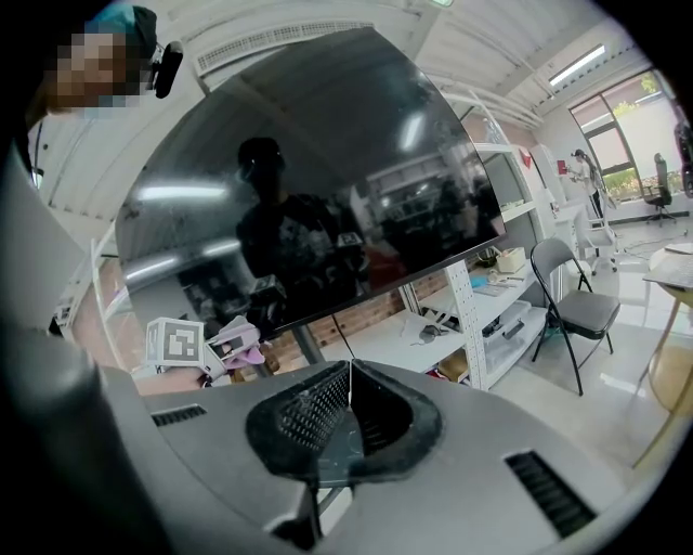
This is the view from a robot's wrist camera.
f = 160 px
(1) Estimate depth: the surface at (x=352, y=371). In centimetres, please.
Solution: 9.6 centimeters.
(2) Estimate depth: the screen at (x=315, y=183). In centimetres, please.
Solution: 26.8 centimeters.
(3) Estimate depth: the surface at (x=403, y=157). In centimetres, please.
Solution: 25.4 centimeters.
(4) Estimate depth: the surface at (x=456, y=219). In centimetres, please.
Solution: 27.2 centimeters.
(5) Estimate depth: the surface at (x=389, y=347). In centimetres, please.
Solution: 83.6 centimeters.
(6) Estimate depth: the surface at (x=444, y=260). In centimetres, please.
Solution: 28.6 centimeters.
